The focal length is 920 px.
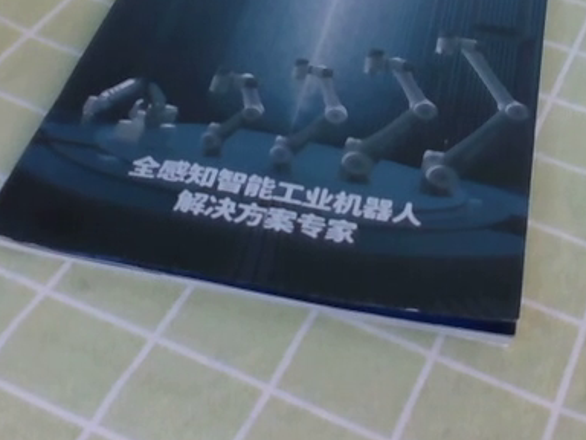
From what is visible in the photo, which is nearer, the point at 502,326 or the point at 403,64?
the point at 502,326

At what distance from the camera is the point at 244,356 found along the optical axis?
1.133 ft

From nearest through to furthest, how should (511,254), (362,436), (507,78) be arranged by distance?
(362,436) < (511,254) < (507,78)

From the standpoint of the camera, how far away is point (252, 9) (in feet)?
1.534

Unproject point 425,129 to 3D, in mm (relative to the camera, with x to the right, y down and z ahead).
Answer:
(60, -41, 417)

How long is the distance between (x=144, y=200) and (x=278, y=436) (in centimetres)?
11.7

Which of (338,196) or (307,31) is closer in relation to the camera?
(338,196)

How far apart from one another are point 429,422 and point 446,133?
142 millimetres

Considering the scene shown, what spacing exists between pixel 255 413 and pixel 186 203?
3.84 inches

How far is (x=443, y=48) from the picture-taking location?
17.89 inches

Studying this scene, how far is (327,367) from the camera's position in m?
0.343

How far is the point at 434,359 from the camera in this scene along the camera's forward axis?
1.135 feet

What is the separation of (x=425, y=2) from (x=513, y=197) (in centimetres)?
13.6

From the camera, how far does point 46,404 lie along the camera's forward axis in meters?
0.333

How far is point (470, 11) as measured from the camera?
0.474m

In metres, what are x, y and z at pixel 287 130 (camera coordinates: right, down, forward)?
(-0.002, -0.040, 0.413)

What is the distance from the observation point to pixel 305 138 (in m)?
0.411

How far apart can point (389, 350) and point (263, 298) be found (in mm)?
53

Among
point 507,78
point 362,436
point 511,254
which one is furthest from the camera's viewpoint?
point 507,78

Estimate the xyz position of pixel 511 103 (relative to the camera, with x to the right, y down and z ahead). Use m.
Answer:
(0.103, -0.055, 0.430)

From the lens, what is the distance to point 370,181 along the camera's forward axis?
15.57 inches

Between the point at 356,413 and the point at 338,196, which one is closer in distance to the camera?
the point at 356,413

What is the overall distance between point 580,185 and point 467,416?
0.129m
